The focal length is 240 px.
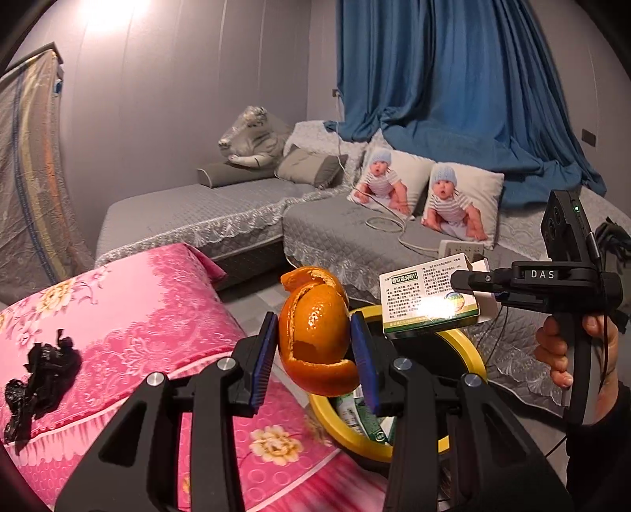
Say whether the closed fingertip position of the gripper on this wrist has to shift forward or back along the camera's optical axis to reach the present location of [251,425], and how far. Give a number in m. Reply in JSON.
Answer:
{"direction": "forward", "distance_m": 0.064}

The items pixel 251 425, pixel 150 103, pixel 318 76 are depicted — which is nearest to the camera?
pixel 251 425

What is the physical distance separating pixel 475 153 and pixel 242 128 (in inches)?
61.65

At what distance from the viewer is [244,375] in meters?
0.075

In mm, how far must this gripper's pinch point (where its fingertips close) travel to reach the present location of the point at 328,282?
21

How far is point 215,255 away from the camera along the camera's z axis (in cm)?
103.4

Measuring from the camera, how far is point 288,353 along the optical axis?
4.19 inches

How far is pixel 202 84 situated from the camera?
1393 millimetres

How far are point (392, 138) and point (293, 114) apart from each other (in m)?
1.258

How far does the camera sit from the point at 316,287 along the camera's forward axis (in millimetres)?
128

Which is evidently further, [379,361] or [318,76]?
[318,76]

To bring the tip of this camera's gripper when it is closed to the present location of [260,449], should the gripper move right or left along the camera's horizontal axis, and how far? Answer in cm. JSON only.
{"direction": "left", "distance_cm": 5.3}

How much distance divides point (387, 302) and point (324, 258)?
811 millimetres

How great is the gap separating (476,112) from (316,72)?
1.618 meters

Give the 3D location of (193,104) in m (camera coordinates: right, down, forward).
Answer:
(-0.949, -1.174, 1.428)

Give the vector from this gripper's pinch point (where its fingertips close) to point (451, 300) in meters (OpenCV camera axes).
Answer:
(0.128, 0.007, 0.071)

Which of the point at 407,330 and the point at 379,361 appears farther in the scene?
the point at 407,330

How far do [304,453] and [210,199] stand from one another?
4.559 ft

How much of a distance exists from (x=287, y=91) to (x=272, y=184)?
1.155 m

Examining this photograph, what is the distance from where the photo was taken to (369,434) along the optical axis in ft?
0.943

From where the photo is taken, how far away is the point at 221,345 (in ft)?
0.967

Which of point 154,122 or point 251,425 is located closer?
point 251,425

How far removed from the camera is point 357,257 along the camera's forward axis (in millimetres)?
921

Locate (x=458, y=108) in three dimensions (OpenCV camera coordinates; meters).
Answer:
(0.906, -0.941, 1.132)

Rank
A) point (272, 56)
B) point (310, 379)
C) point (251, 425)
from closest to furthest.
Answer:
point (310, 379), point (251, 425), point (272, 56)

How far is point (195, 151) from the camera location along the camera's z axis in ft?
5.345

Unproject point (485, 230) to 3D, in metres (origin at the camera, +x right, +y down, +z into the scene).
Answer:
(0.785, -0.119, 0.920)
